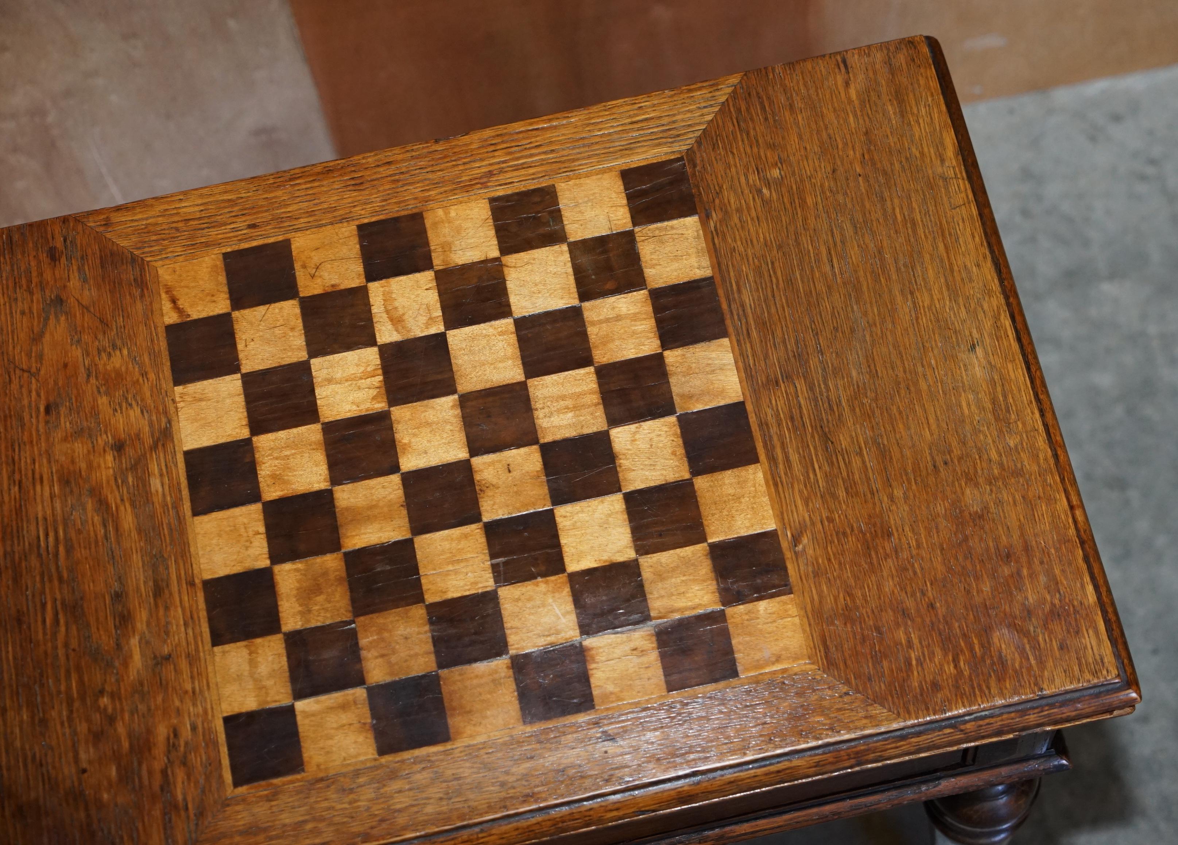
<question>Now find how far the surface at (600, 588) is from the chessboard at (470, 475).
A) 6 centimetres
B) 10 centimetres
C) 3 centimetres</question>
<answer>B) 10 centimetres</answer>
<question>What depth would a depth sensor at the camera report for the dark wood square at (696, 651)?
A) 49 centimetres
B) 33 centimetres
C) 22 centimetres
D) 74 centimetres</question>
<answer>D) 74 centimetres</answer>
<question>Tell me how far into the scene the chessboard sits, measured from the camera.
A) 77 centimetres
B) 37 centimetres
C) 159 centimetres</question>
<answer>A) 77 centimetres</answer>
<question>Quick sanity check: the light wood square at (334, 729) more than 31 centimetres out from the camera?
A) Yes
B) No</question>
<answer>A) Yes</answer>
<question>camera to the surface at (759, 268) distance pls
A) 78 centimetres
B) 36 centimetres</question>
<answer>A) 78 centimetres</answer>
